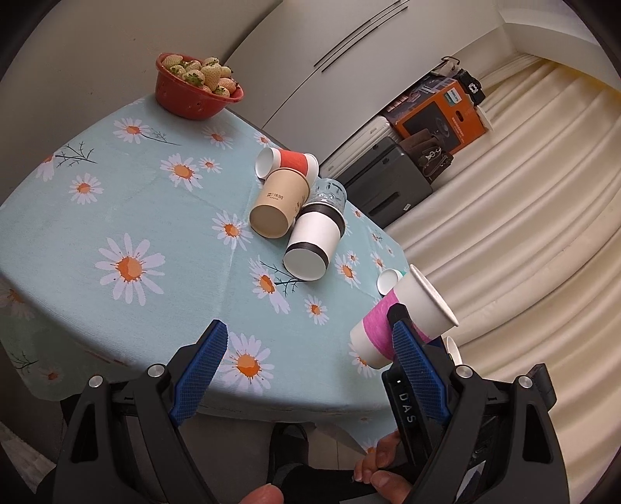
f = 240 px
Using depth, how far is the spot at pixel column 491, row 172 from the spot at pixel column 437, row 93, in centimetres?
55.9
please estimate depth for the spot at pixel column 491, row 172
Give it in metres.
1.014
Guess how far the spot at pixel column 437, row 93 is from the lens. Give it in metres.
1.008
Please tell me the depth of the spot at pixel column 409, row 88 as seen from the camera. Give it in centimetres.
124.2
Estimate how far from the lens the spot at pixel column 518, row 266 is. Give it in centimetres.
76.0
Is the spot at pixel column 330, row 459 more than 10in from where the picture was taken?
Yes
